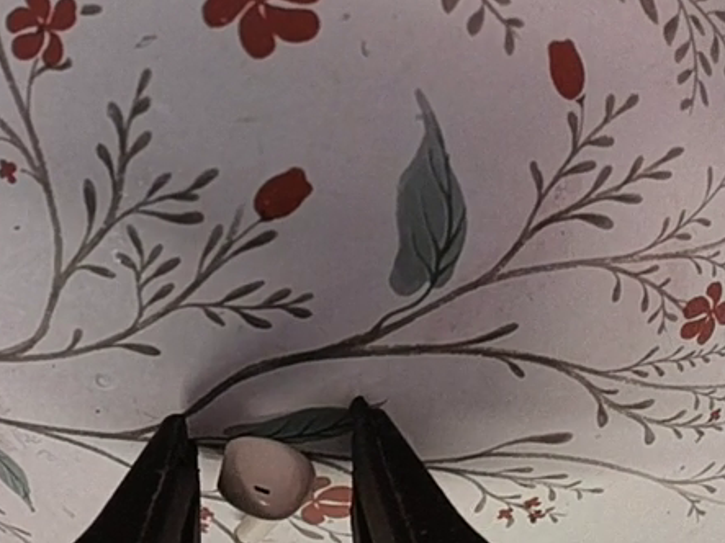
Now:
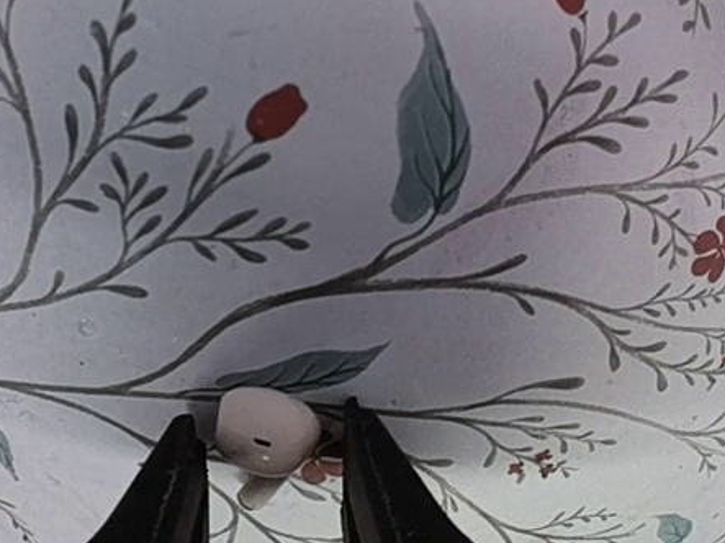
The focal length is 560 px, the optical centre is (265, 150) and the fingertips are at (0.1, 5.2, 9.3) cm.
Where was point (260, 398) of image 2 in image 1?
[263, 447]
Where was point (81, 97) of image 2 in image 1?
[98, 173]
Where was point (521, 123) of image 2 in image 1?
[516, 203]
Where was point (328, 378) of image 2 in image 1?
[327, 431]
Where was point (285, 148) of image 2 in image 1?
[290, 226]
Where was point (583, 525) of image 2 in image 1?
out of view
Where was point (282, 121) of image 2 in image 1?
[288, 202]
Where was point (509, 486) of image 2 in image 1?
[499, 530]
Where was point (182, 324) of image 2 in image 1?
[192, 380]
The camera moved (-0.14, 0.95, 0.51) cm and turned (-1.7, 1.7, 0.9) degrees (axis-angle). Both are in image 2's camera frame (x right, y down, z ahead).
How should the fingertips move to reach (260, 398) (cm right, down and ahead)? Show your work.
Match in image 1: (263, 447)
Lens distortion: too large to triangulate
Depth by eye ~ 8.9 cm
Right of the camera ~ -0.1 cm
Down from the camera ~ 4.2 cm
From the fingertips = (right, down, depth) - fingertips = (-0.1, 4.2, 8.9) - (0.1, 5.2, 9.3) = (-0.2, -1.0, -0.4) cm
Is that point where the fingertips would close? maybe
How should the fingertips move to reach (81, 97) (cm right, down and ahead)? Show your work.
Match in image 1: (98, 173)
Lens distortion: small
Corrected for the turn = (98, 173) rotated by (1.7, -1.7, -0.9) degrees = (80, 159)
Parallax in y = 159 - 97 = 62 px
Pixels from centre = 159 - 150 = 9 px
Depth = (focal length * move down - pixels from centre * move ahead) / parallax = (560 * 0.95 - 9 * 0.51) / 62 = (532 - 4.59) / 62 = 527.41 / 62 = 8.5 cm
Right of the camera = (x - centre x) * depth / focal length = (81 - 265) * 8.5 / 560 = -2.8 cm
Down from the camera = (y - centre y) * depth / focal length = (97 - 150) * 8.5 / 560 = -0.8 cm
From the fingertips = (right, down, depth) - fingertips = (-2.8, -0.8, 8.5) - (0.1, 5.2, 9.3) = (-2.9, -6.0, -0.8) cm
Is that point where the fingertips would close? no
